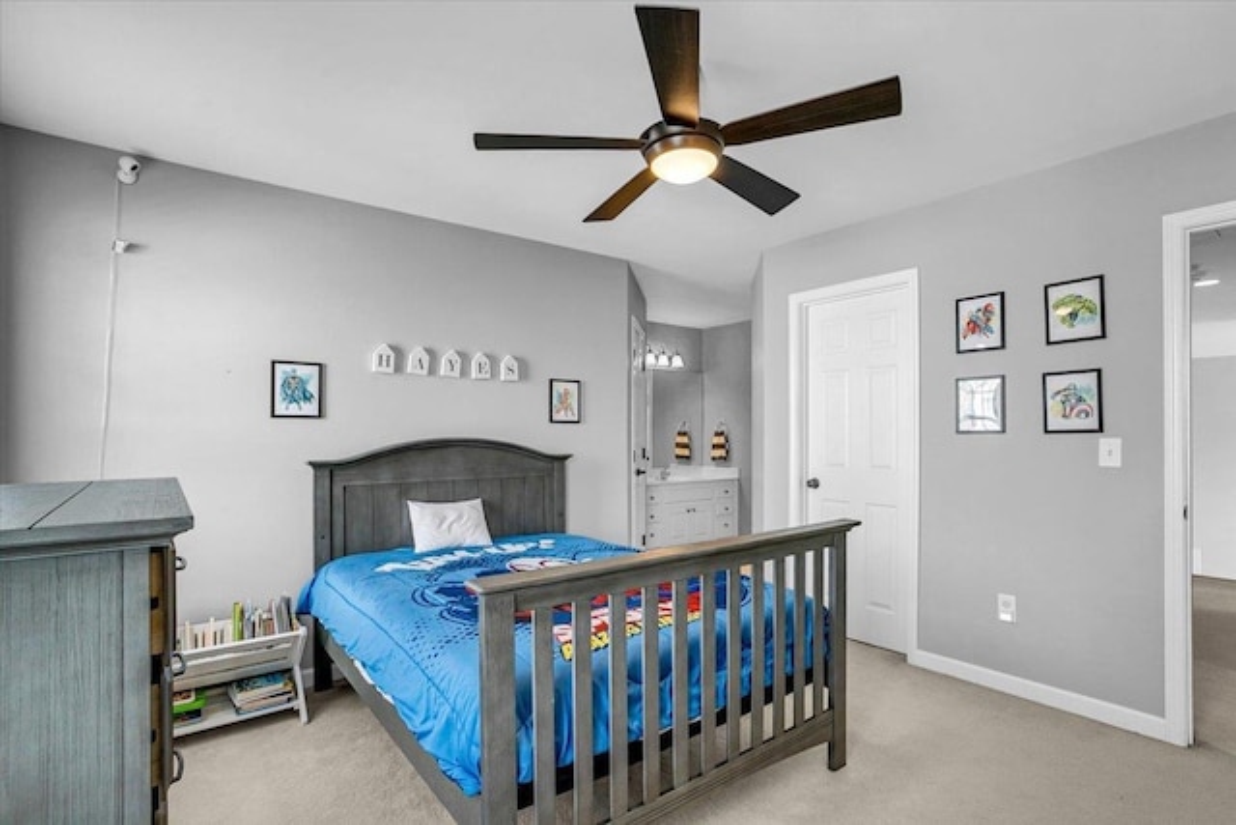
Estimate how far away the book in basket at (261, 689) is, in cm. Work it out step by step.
Edges: (230, 699), (294, 683)
True size ≈ 29.4 cm
Size in pixels = √((294 − 230)² + (699 − 683)²) = 66 px
Focal length ≈ 620 px
Depth = focal length × true size / size in pixels = 620 × 29.4 / 66 = 276.2 cm
